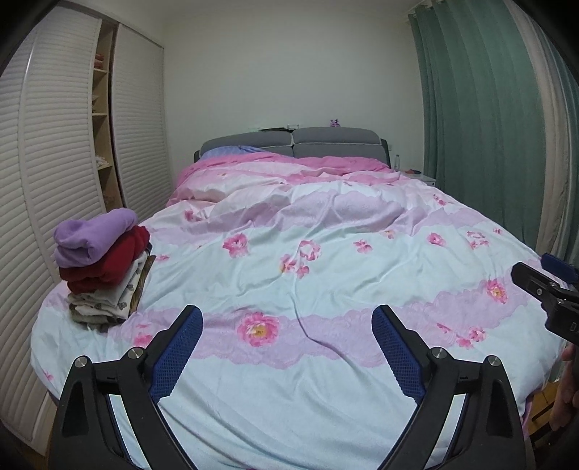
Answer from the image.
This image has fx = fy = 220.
Q: Is a grey headboard visible? Reply YES or NO.
A: YES
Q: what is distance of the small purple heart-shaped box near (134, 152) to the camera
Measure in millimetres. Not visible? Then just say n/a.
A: n/a
